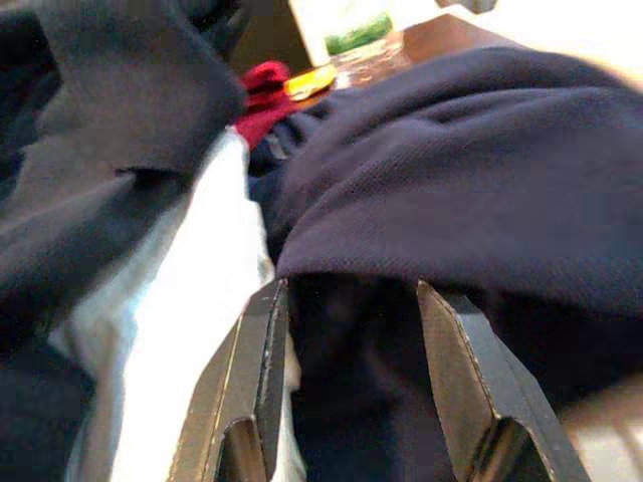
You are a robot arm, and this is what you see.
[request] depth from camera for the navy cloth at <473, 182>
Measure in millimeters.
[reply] Its depth is about 108 mm.
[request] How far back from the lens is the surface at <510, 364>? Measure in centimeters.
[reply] Around 7.6 cm.
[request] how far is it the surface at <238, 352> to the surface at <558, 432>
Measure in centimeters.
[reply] It's about 5.6 cm.
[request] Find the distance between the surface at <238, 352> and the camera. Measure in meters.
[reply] It's about 0.079 m away.
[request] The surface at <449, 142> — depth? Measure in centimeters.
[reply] Its depth is about 11.1 cm.
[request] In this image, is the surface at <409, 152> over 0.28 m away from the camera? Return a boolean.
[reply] false
